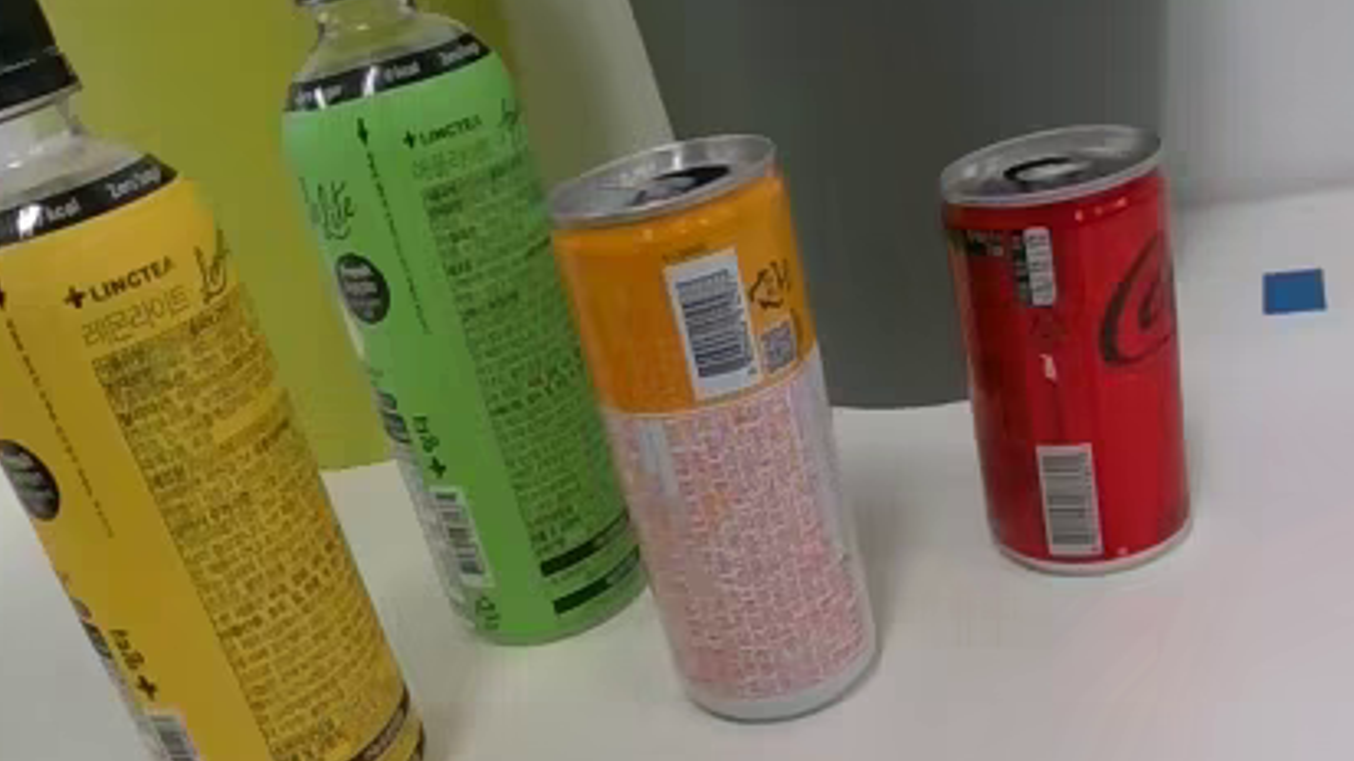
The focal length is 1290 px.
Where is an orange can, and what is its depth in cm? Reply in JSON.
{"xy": [716, 421], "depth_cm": 27.9}
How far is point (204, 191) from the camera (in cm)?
48.0
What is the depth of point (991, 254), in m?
0.30
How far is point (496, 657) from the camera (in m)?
0.38
